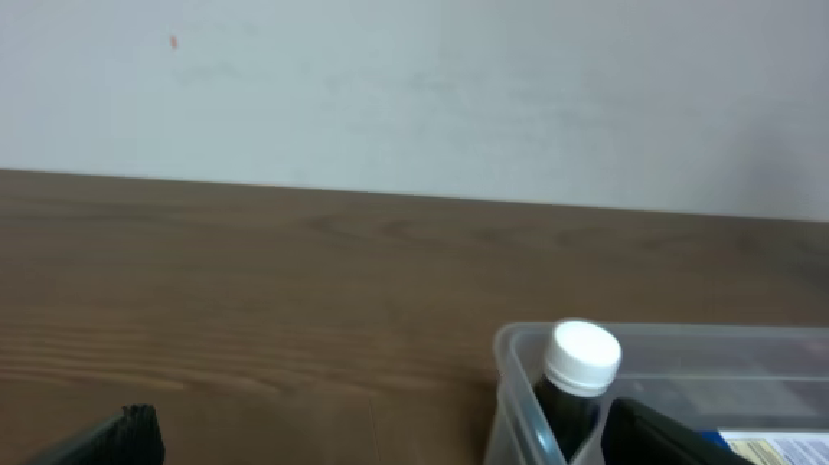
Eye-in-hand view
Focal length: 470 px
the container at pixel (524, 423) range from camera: 18.9 centimeters
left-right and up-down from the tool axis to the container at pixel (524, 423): 6.2 centimeters to the right and 7.1 centimeters down
